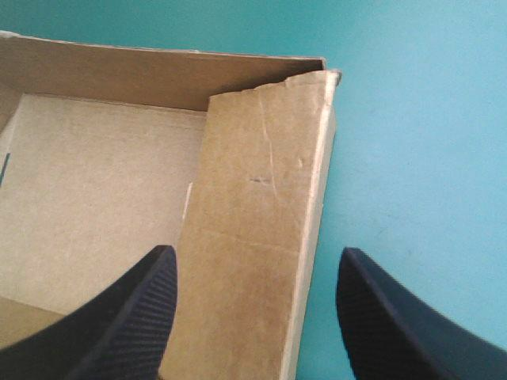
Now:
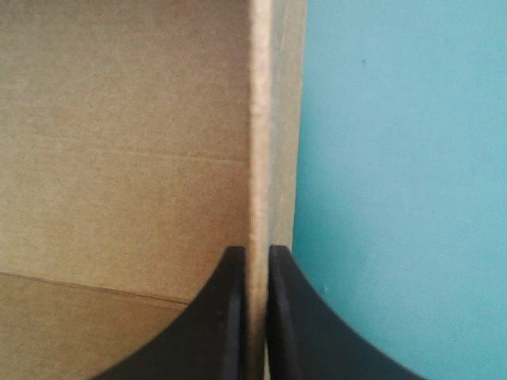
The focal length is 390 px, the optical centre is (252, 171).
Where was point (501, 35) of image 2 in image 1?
out of view
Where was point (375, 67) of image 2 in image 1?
out of view
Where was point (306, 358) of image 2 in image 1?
on the gripper
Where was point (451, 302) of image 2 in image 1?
out of view
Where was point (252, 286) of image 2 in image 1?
moved
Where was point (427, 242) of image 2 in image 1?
out of view
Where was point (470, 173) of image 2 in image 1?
out of view
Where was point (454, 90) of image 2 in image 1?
out of view
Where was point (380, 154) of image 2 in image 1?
out of view
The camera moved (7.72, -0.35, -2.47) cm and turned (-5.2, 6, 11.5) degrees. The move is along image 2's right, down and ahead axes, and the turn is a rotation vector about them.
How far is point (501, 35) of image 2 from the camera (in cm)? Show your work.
Same point in image 1: out of view, so can't triangulate
Estimated depth ≈ 28.0 cm
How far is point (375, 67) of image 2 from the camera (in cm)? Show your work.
Same point in image 1: out of view, so can't triangulate
Estimated depth ≈ 29.0 cm
